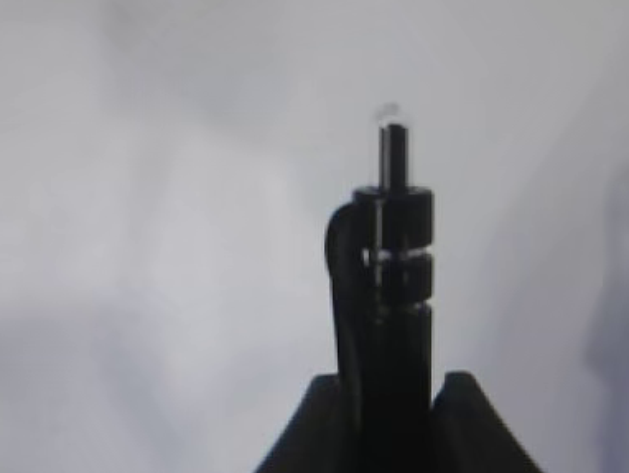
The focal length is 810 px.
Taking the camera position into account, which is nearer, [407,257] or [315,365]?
[407,257]

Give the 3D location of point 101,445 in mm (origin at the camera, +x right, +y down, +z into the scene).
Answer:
(-52, 51, 205)

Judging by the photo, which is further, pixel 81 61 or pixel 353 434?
pixel 81 61

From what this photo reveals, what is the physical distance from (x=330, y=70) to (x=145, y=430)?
9.7 centimetres

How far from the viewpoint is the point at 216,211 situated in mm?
193

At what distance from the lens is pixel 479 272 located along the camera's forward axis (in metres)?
0.181

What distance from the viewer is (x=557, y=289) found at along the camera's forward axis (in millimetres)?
177

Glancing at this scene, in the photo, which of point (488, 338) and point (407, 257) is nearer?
point (407, 257)

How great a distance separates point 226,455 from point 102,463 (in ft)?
0.103

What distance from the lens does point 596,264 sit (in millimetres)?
175

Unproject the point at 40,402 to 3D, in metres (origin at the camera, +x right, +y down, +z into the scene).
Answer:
(-0.067, 0.041, 0.208)

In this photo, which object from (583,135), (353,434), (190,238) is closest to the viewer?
(353,434)

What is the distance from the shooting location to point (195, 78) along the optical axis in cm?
19.1

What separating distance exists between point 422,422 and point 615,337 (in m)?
0.081

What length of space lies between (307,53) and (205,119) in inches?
1.12

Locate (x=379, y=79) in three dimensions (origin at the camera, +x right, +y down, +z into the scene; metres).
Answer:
(0.015, -0.035, 0.182)

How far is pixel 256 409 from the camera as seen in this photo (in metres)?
0.195

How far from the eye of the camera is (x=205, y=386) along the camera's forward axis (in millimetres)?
198

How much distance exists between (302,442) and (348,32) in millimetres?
112

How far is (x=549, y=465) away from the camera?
0.594 feet

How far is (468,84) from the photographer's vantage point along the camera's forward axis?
17.8cm

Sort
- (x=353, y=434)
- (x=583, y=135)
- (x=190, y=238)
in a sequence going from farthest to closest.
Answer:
1. (x=190, y=238)
2. (x=583, y=135)
3. (x=353, y=434)

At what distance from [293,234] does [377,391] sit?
8.1 cm
